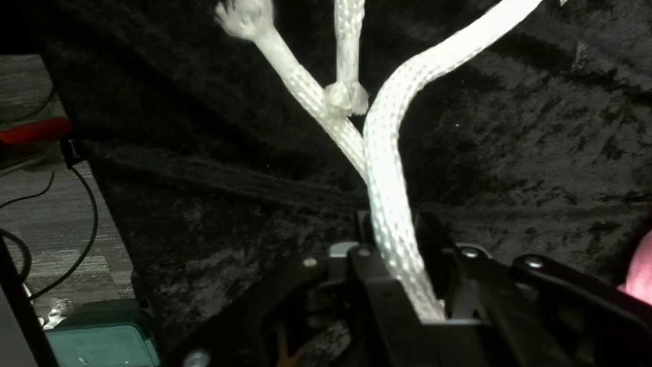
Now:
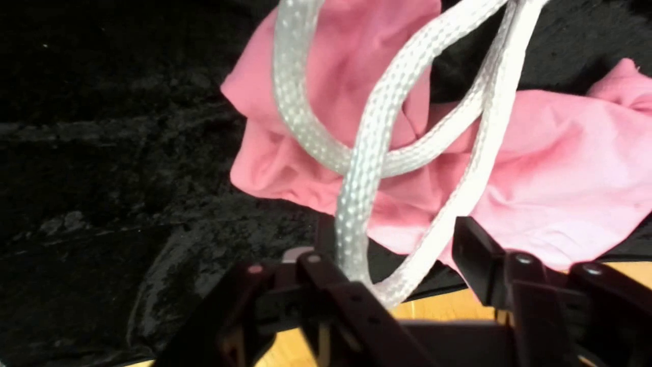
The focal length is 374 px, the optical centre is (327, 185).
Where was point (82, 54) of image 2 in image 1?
[493, 139]
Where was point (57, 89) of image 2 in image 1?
[446, 169]
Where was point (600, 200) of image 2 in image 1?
out of view
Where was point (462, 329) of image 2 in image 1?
on the gripper
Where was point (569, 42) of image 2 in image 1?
out of view
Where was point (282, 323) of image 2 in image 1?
on the gripper
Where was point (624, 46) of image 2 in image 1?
out of view
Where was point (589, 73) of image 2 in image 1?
out of view
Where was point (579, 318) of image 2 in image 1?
on the gripper
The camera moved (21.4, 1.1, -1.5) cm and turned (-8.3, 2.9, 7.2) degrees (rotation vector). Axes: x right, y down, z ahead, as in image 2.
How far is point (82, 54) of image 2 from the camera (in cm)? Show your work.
In image 1: (493, 139)
Lens distortion: small
With the camera's turn undone = (493, 139) rotated by (8.3, -2.9, -7.2) degrees = (465, 64)
Parallax in x = 465 − 82 = 383 px
Pixels from centre = 465 − 327 = 138 px
Depth = (focal length × move right − pixels from centre × move ahead) / parallax = (374 × 21.4 − 138 × (-1.5)) / 383 = (8003.6 − (-207)) / 383 = 8210.6 / 383 = 21.4 cm
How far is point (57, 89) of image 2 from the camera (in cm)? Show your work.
In image 1: (446, 169)
Lens distortion: small
With the camera's turn undone = (446, 169) rotated by (8.3, -2.9, -7.2) degrees = (421, 101)
Parallax in x = 421 − 57 = 364 px
Pixels from centre = 421 − 327 = 94 px
Depth = (focal length × move right − pixels from centre × move ahead) / parallax = (374 × 21.4 − 94 × (-1.5)) / 364 = (8003.6 − (-141)) / 364 = 8144.6 / 364 = 22.4 cm
